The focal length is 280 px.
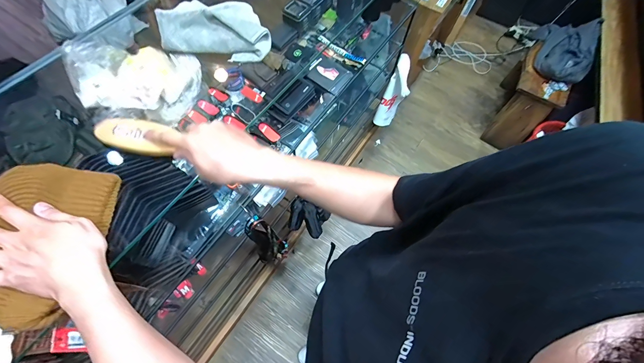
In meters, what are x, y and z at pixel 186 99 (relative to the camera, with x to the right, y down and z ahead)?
(-0.231, -0.139, 0.476)

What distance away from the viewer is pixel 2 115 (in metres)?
1.52

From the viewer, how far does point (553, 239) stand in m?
0.19

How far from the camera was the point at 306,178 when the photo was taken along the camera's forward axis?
38.4 cm

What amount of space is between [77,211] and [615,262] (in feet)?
1.80

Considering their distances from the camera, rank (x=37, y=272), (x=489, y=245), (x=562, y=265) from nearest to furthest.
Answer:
(x=562, y=265), (x=489, y=245), (x=37, y=272)

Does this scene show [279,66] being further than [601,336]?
Yes

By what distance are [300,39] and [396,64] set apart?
0.59 m

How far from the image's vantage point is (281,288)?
147.0 centimetres

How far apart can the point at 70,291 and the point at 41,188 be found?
16.0 centimetres

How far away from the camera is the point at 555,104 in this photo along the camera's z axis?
1482 millimetres

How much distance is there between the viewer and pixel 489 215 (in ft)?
0.78

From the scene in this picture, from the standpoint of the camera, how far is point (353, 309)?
35.2cm

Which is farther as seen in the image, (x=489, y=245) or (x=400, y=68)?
(x=400, y=68)

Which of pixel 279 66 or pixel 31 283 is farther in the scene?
pixel 279 66

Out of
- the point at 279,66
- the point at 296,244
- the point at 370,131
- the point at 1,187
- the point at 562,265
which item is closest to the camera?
the point at 562,265

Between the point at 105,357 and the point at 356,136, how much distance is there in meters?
1.80

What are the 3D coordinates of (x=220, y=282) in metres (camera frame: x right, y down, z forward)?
(-0.493, 0.489, 1.352)

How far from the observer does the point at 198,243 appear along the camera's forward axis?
83.8 centimetres

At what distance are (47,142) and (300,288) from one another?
1.63m

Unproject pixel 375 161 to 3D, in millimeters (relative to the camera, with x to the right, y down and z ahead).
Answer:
(358, -131, 1868)

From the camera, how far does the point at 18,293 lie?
1.062 ft

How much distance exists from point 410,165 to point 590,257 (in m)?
1.74
